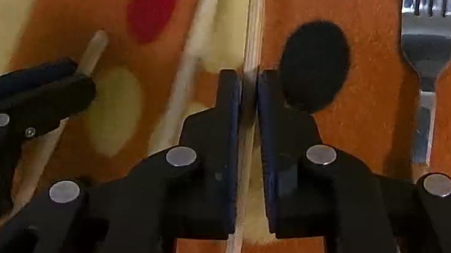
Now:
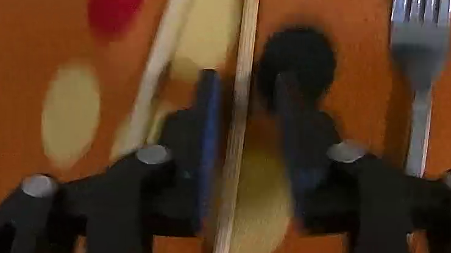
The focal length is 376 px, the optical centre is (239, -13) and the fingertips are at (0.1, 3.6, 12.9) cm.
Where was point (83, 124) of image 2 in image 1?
[124, 124]
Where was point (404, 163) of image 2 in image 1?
[410, 156]
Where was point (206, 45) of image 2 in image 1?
[234, 46]
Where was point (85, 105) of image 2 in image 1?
[125, 107]
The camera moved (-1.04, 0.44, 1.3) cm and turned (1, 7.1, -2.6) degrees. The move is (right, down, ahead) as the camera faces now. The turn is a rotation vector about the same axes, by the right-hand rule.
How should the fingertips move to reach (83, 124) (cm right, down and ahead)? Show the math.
Same point in image 1: (124, 124)
Lens distortion: too large to triangulate
Depth by eye ≈ 13.5 cm
Right of the camera ≈ -6.3 cm
Down from the camera ≈ 5.5 cm
Offset = (right, down, depth) − fingertips = (-6.3, 5.5, 13.5) − (0.1, 3.6, 12.9) = (-6.4, 1.9, 0.6) cm
Would closing now pinch that exact spot? no
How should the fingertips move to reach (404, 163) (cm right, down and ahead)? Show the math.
Same point in image 1: (410, 156)
Lens distortion: significant, but it mostly cancels in the depth
Corrected for the turn = (410, 156) rotated by (-1, -7.1, 2.6) degrees = (350, 162)
Shift in x = 350 − 404 = -54 px
Pixels from centre = 350 − 239 = 111 px
Depth = (focal length × move right − pixels from centre × move ahead) ÷ shift = (376 × (-1.04) − 111 × 1.3) ÷ (-54) = (-391.04 − 144.3) ÷ (-54) = -535.34 ÷ (-54) = 9.9 cm
Right of the camera ≈ 5.1 cm
Down from the camera ≈ 5.5 cm
Offset = (right, down, depth) − fingertips = (5.1, 5.5, 9.9) − (0.1, 3.6, 12.9) = (5.0, 1.9, -3.0) cm
Would closing now pinch that exact spot? maybe
